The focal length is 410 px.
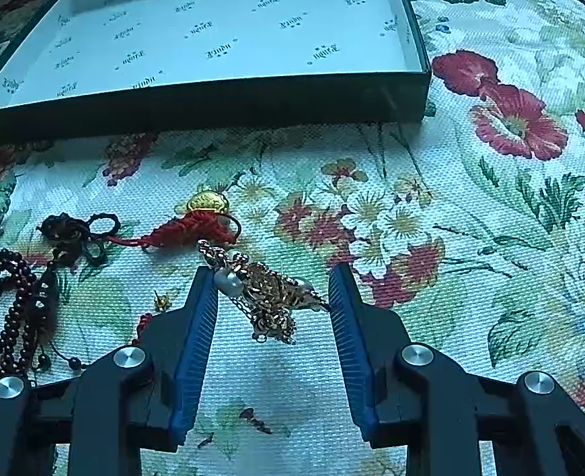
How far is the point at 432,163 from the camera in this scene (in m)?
0.204

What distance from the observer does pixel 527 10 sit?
26.9cm

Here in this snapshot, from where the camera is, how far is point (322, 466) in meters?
0.141

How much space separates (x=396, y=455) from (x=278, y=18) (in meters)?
0.296

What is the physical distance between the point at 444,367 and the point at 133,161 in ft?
0.693

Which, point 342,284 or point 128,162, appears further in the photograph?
point 128,162

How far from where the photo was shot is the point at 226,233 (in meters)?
0.191

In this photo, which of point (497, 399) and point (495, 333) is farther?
point (495, 333)

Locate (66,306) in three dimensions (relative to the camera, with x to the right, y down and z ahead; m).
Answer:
(-0.113, 0.038, 0.186)

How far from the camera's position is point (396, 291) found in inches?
6.86

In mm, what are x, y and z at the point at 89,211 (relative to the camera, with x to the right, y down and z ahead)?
(-115, -12, 215)

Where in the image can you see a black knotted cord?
(81, 229)

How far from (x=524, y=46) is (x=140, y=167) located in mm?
278

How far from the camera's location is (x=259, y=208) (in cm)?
20.3

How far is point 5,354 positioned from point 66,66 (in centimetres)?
25.0

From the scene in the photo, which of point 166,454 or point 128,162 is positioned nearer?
point 166,454

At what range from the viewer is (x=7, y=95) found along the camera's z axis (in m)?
0.279

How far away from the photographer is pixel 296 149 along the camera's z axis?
8.62 inches
